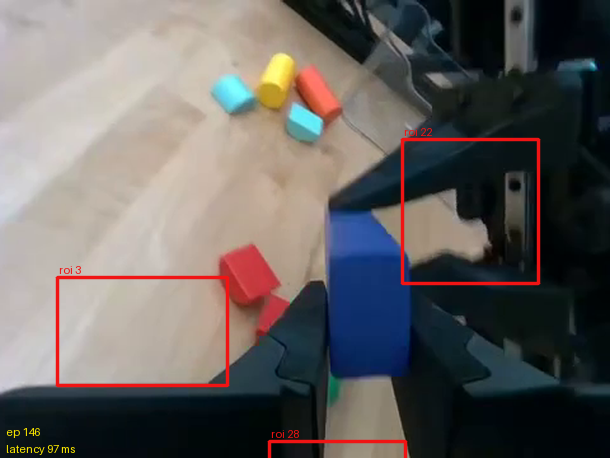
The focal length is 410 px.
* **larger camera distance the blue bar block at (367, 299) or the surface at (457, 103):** The surface at (457, 103)
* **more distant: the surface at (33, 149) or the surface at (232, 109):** The surface at (232, 109)
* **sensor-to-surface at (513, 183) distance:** 16.4 centimetres
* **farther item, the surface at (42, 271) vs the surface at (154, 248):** The surface at (154, 248)
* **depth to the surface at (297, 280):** 33.2 centimetres
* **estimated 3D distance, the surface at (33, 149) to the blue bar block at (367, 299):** 27.6 centimetres
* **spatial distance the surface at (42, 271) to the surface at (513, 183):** 24.9 centimetres
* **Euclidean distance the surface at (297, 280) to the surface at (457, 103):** 20.7 centimetres
